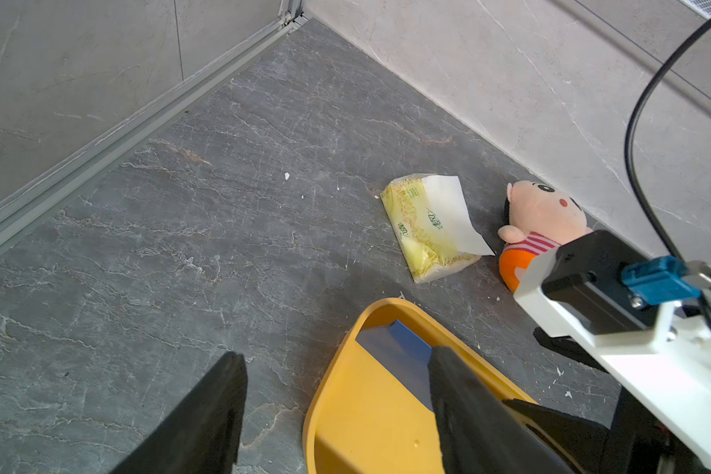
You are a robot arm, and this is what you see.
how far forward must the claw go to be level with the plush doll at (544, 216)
Still 11.6 in.
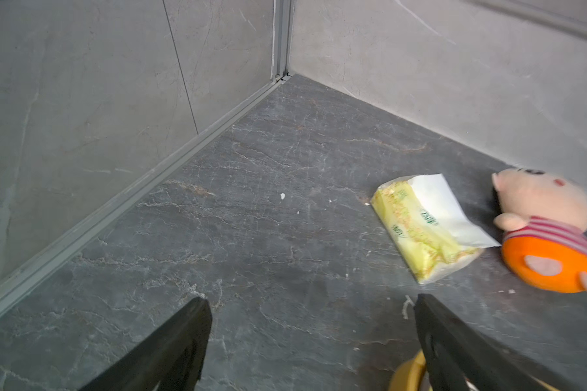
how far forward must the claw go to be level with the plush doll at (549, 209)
Still 7.4 in.
